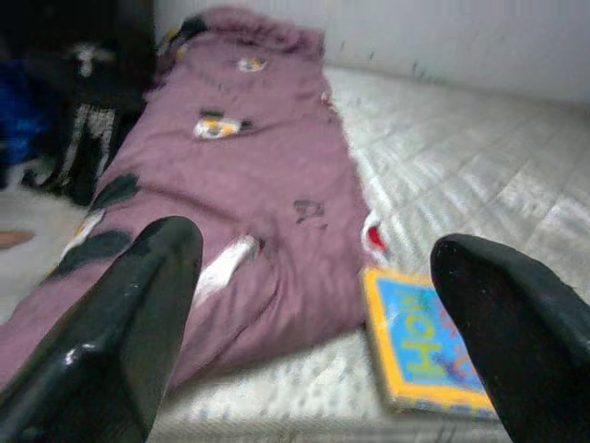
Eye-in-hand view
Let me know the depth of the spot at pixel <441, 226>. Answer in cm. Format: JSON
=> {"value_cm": 61.5}
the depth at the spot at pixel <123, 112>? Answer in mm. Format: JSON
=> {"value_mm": 1053}
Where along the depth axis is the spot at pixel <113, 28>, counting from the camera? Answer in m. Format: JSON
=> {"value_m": 1.000}
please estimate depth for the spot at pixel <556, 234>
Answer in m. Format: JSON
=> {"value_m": 0.664}
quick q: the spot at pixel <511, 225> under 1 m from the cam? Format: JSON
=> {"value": true}
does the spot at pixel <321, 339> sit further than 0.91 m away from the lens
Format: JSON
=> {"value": false}
